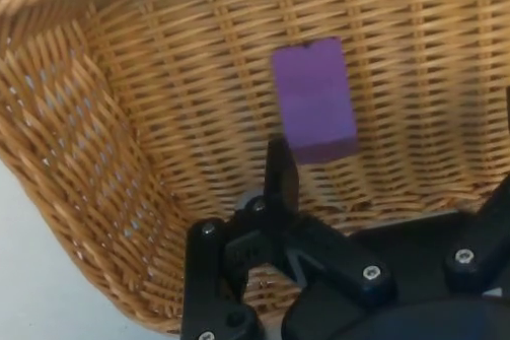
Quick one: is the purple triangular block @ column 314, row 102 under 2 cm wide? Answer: No.
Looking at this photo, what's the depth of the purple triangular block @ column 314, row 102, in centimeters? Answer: 26.1
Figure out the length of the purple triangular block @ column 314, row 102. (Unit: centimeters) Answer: 5.4
